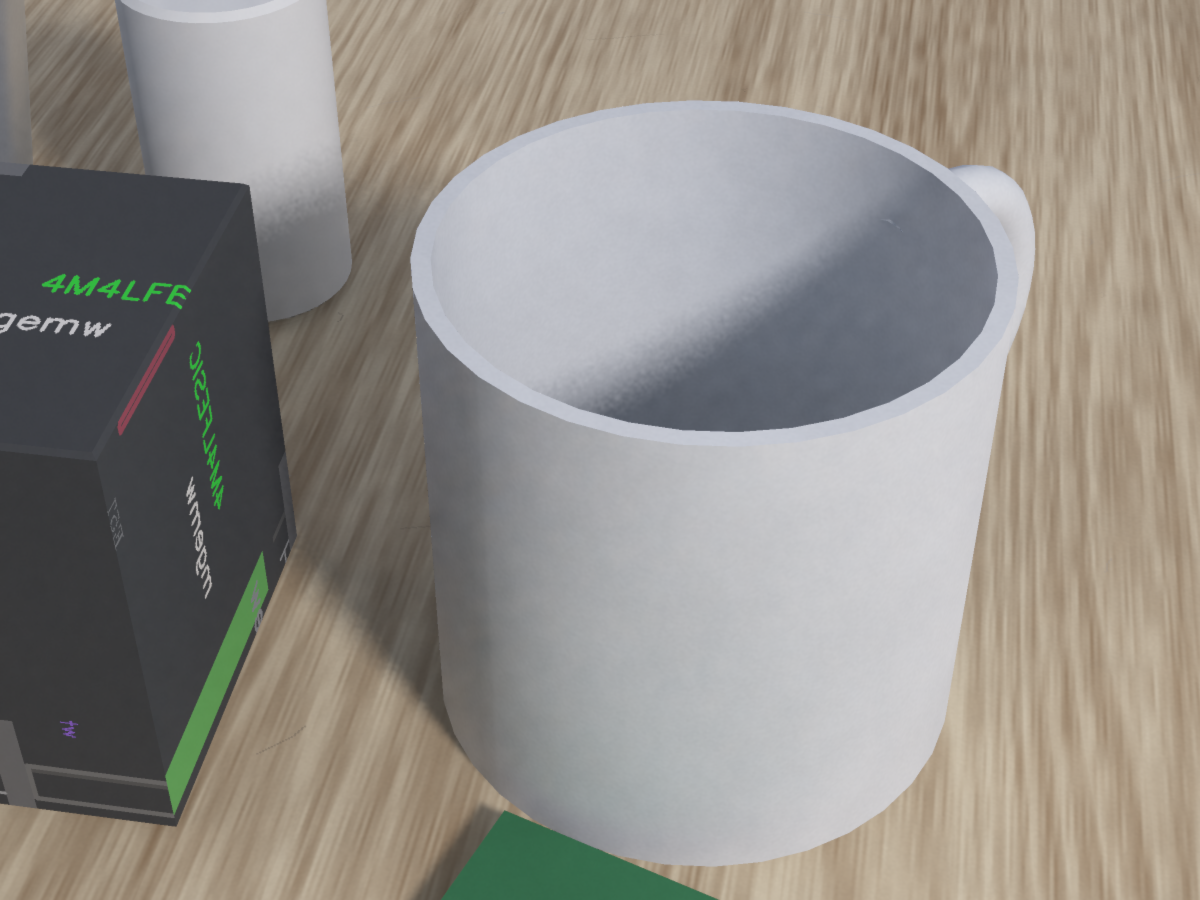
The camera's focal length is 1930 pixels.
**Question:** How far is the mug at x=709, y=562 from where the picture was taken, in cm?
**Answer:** 26.8 cm

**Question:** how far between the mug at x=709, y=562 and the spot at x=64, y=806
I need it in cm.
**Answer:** 12.2 cm

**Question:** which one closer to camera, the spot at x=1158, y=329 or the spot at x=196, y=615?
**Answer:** the spot at x=196, y=615

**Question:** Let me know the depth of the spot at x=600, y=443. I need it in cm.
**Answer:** 25.8 cm

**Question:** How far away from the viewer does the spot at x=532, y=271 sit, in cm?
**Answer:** 32.9 cm

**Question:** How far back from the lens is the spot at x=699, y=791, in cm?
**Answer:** 29.9 cm

